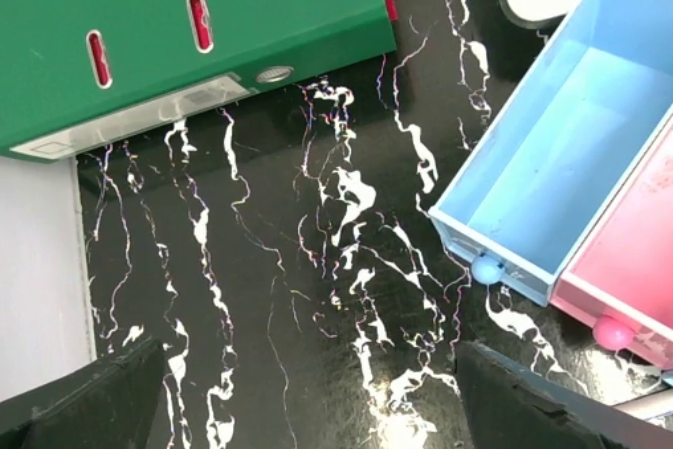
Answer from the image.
fingertip plane to the blue bin seen at x=610, y=77 - 0.23 metres.
distance, fingertips to the pink bin seen at x=651, y=278 - 0.26 metres.
L/R of the blue bin seen at x=610, y=77 w.r.t. gripper - Right.
